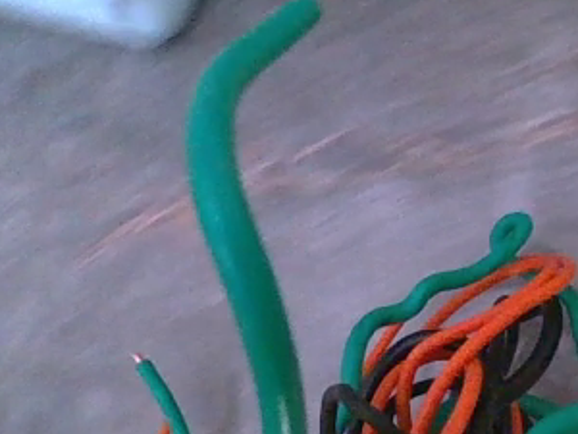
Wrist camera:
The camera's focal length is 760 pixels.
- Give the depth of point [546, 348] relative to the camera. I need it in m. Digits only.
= 0.100
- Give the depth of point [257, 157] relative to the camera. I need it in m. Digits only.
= 0.156
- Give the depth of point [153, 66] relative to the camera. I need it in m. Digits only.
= 0.177
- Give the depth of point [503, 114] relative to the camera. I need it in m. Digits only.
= 0.132
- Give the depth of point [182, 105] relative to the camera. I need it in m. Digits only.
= 0.169
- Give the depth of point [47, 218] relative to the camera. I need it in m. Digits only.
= 0.179
